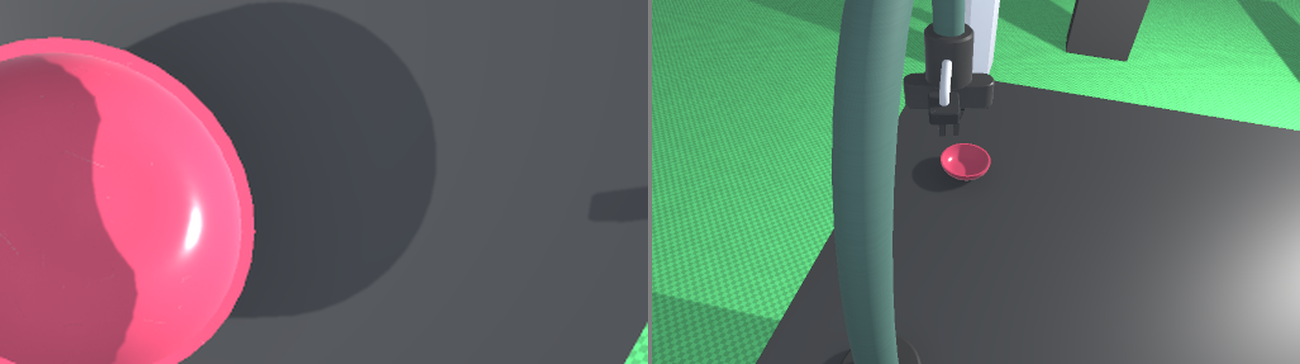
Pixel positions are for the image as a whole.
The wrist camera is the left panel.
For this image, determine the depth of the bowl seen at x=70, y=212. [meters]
Maybe 0.143 meters.
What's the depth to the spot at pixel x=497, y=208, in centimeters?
Somewhere near 16.3 centimeters.
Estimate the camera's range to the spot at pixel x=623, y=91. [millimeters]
I'd say 159 millimeters.
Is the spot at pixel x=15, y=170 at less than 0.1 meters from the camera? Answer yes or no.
No.
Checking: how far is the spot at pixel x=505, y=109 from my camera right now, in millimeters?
156 millimeters, roughly.
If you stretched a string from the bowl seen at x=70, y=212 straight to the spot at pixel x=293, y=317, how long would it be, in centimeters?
It comes to 7.1 centimeters.
